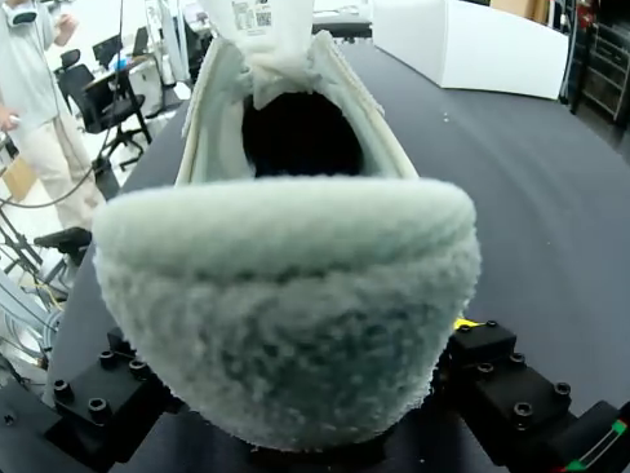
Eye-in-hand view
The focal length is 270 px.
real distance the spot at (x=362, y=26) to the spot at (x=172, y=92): 134.8cm.
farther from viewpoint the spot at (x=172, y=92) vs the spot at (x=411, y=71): The spot at (x=172, y=92).
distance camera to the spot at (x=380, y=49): 52.8cm.
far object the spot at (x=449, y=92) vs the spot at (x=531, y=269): The spot at (x=449, y=92).
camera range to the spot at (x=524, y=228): 15.2cm.
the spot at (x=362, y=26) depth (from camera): 116.0cm.
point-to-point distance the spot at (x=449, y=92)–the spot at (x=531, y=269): 30.5cm.
